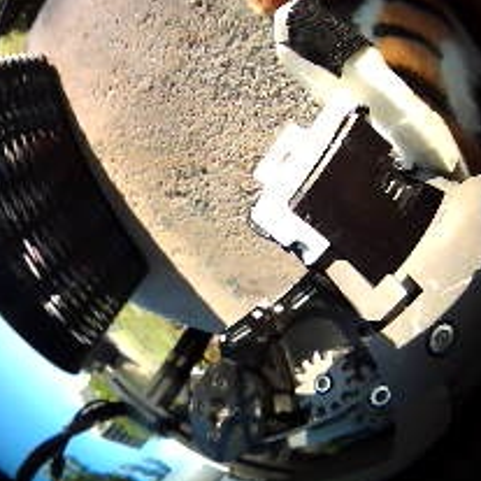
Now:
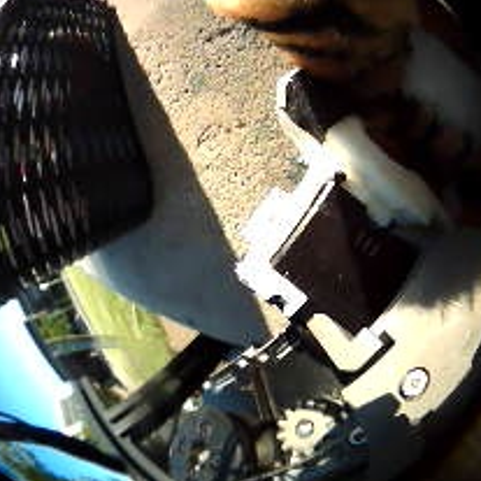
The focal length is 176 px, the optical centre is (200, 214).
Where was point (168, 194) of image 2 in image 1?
[157, 266]
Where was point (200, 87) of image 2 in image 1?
[168, 223]
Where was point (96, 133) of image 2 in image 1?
[100, 247]
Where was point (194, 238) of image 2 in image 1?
[178, 288]
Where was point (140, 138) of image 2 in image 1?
[128, 230]
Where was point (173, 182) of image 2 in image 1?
[159, 262]
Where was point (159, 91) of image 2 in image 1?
[135, 210]
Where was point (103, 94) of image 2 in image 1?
[89, 207]
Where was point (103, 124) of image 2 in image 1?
[100, 236]
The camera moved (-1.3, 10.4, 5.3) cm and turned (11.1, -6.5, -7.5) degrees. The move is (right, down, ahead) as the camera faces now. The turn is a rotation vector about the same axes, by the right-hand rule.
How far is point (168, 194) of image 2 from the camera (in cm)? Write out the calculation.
Same point in image 1: (157, 266)
Lens distortion: small
Corrected for the turn = (157, 266) rotated by (-11.1, 6.5, 7.5) degrees = (166, 299)
Disparity in y = 299 − 194 = 105 px
Pixels from centre = 299 − 214 = 85 px
Depth = (focal length × move down − pixels from centre × move ahead) / disparity = (176 × 10.4 − 85 × 5.3) / 105 = (1830.4 − 450.5) / 105 = 1379.9 / 105 = 13.1 cm
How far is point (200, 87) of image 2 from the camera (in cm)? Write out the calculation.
Same point in image 1: (168, 223)
Lens distortion: too large to triangulate
Depth by eye ≈ 8.6 cm
